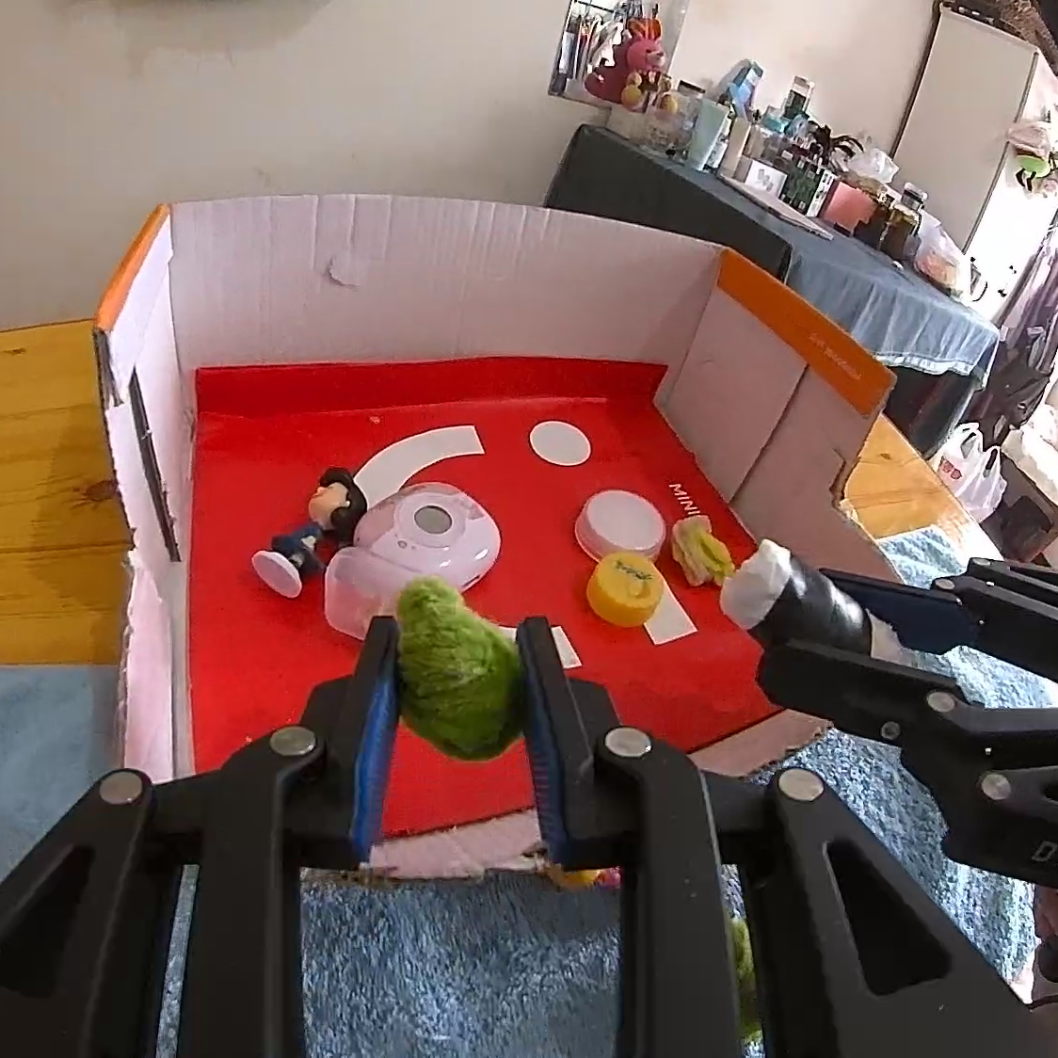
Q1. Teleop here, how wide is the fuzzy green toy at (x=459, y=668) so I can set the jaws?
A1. Approximately 2.3 cm

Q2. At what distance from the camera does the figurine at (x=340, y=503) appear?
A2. Approximately 21.4 cm

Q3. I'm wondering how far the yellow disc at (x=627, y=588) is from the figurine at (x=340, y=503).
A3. Approximately 11.5 cm

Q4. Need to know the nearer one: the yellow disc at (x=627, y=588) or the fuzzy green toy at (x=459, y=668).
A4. The fuzzy green toy

